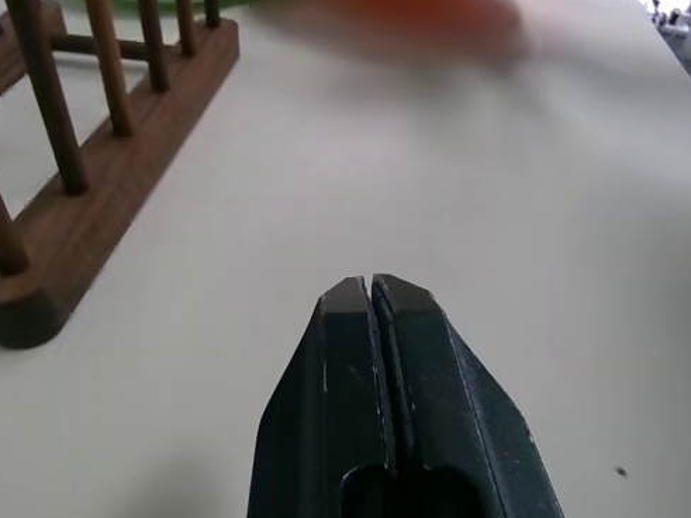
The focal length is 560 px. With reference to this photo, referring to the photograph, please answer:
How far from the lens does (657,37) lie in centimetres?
36.9

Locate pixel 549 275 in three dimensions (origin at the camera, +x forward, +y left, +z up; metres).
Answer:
(0.195, -0.070, -0.006)

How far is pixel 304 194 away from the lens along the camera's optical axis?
218mm

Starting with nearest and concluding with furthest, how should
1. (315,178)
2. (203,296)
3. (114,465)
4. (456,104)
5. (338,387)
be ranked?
(338,387) → (114,465) → (203,296) → (315,178) → (456,104)

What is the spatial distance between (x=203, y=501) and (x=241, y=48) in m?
0.259

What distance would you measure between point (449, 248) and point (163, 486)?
0.122m

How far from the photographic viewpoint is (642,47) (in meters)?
0.355

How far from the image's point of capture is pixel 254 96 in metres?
0.275

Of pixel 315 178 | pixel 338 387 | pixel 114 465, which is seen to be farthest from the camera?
pixel 315 178

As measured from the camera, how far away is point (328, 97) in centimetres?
27.7

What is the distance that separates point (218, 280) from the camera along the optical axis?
7.15 inches

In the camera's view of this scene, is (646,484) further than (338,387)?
Yes

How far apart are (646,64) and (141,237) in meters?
0.309

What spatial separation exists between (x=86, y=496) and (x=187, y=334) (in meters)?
0.052

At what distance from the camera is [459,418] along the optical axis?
0.065 meters

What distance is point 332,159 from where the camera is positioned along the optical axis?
238 mm

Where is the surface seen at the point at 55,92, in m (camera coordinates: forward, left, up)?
(0.156, 0.085, 0.049)

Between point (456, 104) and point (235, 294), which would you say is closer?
point (235, 294)

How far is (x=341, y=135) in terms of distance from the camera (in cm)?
25.1

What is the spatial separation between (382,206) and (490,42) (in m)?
0.182

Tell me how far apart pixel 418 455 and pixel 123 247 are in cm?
15.7

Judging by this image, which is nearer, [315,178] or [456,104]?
[315,178]

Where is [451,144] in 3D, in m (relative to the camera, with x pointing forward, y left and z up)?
(0.252, -0.047, 0.052)
